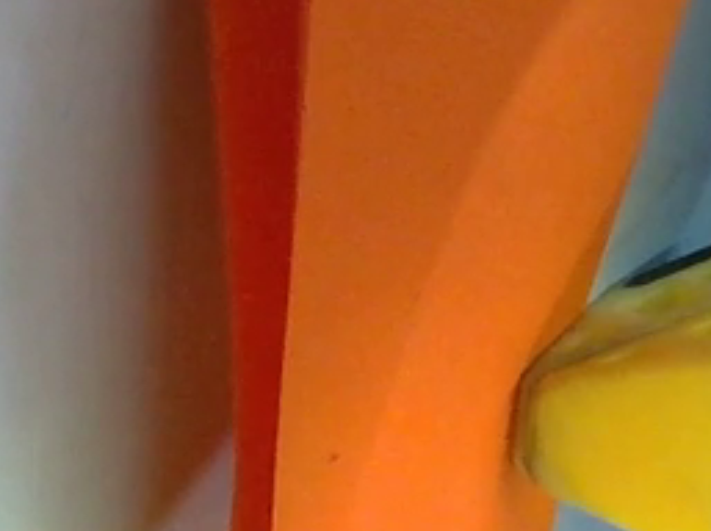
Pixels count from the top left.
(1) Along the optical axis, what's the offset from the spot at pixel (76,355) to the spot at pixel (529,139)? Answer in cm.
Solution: About 5.0 cm.
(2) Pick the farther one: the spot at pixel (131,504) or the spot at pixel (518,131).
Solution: The spot at pixel (518,131).
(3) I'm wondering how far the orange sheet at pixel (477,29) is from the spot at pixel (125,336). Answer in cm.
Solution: About 5.1 cm.
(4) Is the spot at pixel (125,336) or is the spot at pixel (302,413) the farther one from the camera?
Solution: The spot at pixel (302,413).
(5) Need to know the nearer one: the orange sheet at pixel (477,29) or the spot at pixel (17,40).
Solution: The spot at pixel (17,40).
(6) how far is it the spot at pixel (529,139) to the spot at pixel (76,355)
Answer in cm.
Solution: About 6.8 cm.
